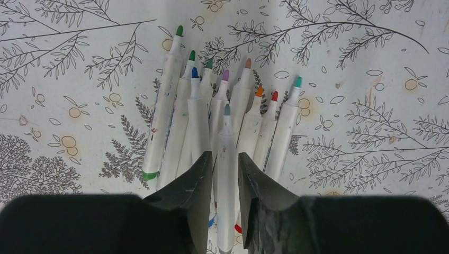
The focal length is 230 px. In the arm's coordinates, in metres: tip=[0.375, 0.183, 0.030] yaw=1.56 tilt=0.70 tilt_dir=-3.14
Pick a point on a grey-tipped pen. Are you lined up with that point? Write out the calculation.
Grey-tipped pen: pixel (226, 132)
Where the gripper would land, going straight down: (225, 155)
Error right in the picture ≈ 0.001 m
Error up in the picture ≈ 0.015 m
Picture right, in the arm's axes = (cos(yaw), sin(yaw)) = (cos(1.56), sin(1.56)) = (0.011, 1.000)
Picture up, in the arm's axes = (-sin(yaw), cos(yaw)) = (-1.000, 0.011)
Move = error right · picture right + error up · picture up = 0.001 · (0.011, 1.000) + 0.015 · (-1.000, 0.011) = (-0.015, 0.001) m
New position = tip + move = (0.375, 0.183) + (-0.015, 0.001) = (0.360, 0.184) m
Length of the move = √((-0.015)² + 0.001²) = 0.015 m
Lined up (within 0.02 m)? 0.015 < 0.02, so yes
